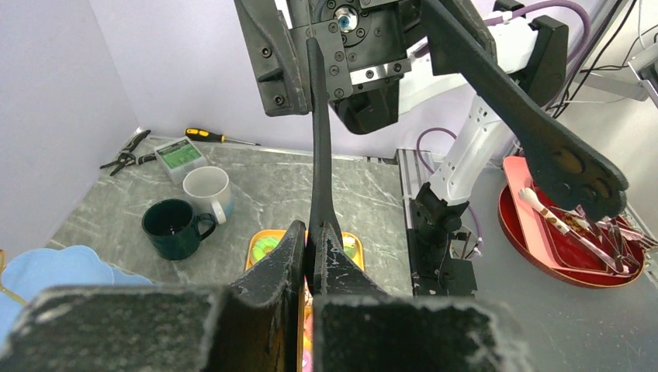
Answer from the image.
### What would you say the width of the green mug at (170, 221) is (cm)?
11.3 cm.

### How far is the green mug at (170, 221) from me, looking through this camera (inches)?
25.4 in.

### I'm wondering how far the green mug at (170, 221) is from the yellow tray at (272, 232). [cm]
19.9 cm.

